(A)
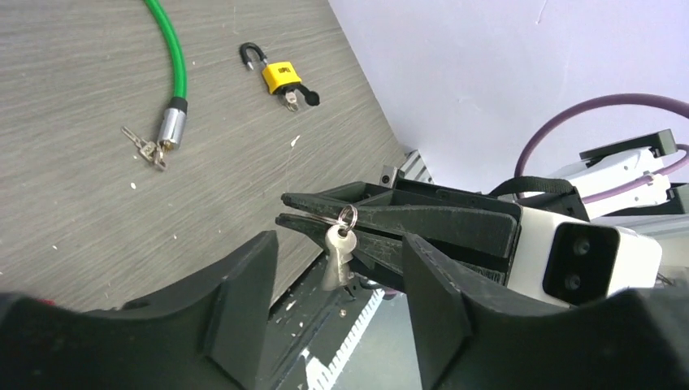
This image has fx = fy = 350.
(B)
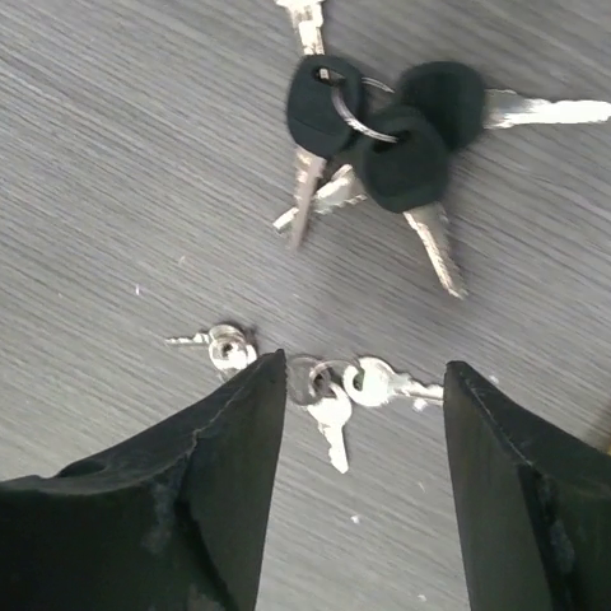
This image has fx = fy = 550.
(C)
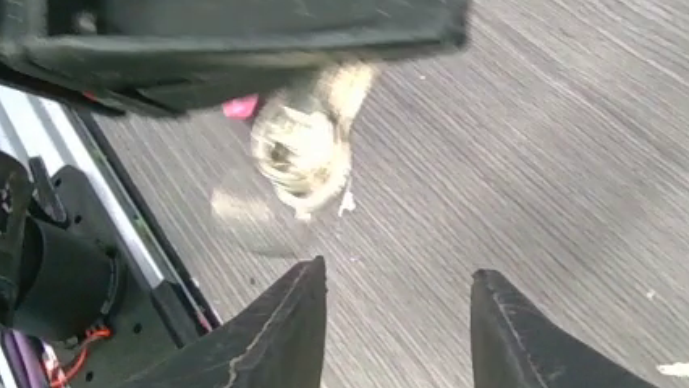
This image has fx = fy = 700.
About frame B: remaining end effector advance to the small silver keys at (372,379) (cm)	3
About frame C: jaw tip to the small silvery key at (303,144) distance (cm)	3
